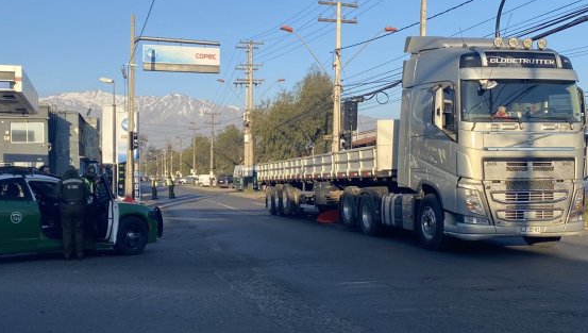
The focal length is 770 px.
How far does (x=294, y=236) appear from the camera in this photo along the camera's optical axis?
17.9 metres

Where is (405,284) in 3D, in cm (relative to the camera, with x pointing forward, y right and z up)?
(1048, 152, -160)

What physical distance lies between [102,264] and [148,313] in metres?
4.50

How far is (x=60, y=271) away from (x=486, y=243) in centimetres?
922

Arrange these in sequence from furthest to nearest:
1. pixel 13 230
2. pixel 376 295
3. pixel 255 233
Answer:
pixel 255 233 > pixel 13 230 > pixel 376 295

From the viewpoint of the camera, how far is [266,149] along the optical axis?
59.2 m

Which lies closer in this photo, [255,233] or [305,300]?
[305,300]

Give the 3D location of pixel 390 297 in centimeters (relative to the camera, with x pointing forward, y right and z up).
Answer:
(948, 119, -161)

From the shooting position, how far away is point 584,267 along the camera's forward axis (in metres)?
12.4

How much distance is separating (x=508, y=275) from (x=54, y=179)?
7.66 m

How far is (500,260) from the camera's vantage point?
13.5m

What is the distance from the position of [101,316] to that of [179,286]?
2111 millimetres

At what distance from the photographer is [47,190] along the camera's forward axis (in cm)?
1305

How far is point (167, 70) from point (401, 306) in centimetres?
3540

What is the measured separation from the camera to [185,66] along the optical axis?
42819mm

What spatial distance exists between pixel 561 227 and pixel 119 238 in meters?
7.82

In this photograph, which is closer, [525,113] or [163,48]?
[525,113]

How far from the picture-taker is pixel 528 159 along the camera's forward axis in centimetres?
1334

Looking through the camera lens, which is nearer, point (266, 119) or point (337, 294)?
point (337, 294)

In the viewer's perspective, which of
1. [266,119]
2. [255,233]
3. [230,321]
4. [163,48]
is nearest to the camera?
[230,321]

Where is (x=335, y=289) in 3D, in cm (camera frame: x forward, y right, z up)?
(1006, 54, -161)

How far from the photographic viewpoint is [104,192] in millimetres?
13874

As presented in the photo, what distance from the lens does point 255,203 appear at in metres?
41.3
